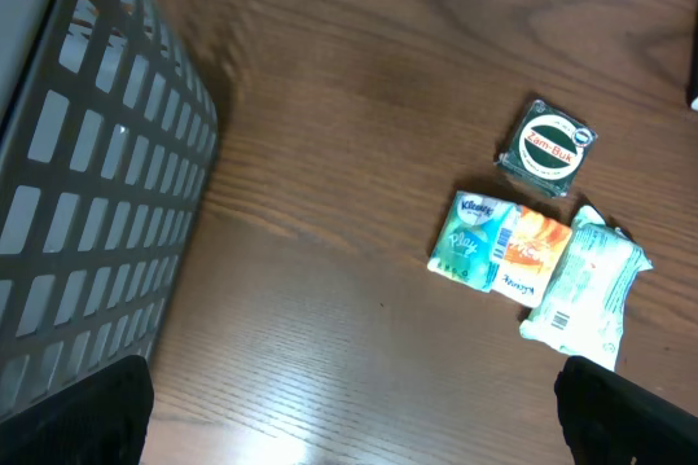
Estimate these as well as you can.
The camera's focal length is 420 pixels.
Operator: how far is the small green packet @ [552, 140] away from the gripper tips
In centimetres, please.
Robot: 33.4 centimetres
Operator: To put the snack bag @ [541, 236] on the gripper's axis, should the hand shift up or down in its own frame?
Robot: Down
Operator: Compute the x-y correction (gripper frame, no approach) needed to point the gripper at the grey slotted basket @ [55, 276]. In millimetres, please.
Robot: 132 millimetres to the left, 29 millimetres down
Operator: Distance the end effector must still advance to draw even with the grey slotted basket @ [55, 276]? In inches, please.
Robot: 3.5 inches
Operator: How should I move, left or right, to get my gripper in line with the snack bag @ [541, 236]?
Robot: Right
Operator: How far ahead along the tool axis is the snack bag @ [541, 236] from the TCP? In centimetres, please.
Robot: 24.3 centimetres
